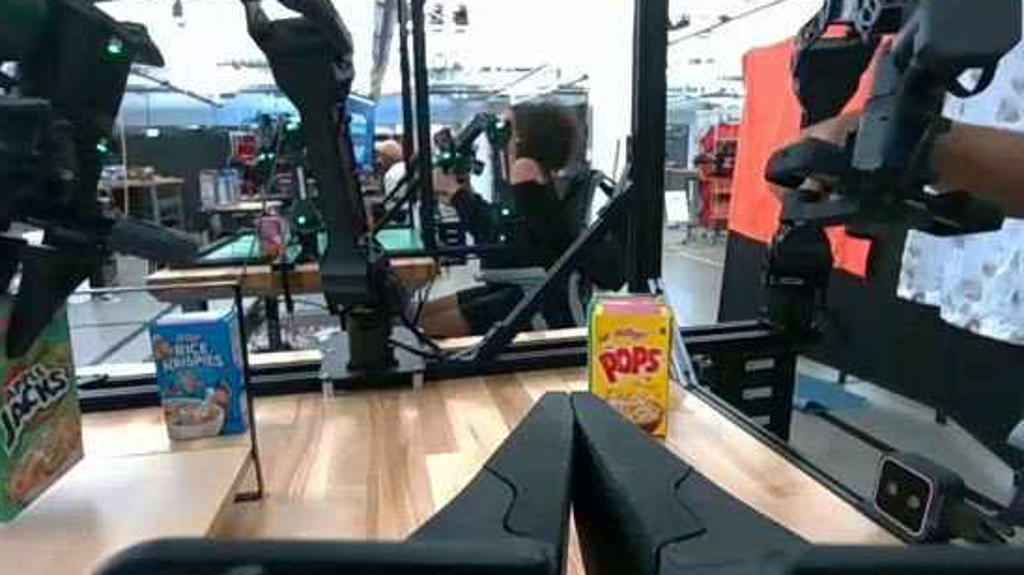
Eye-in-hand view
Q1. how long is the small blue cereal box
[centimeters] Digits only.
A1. 10.3

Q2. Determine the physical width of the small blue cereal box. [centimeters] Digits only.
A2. 7.0

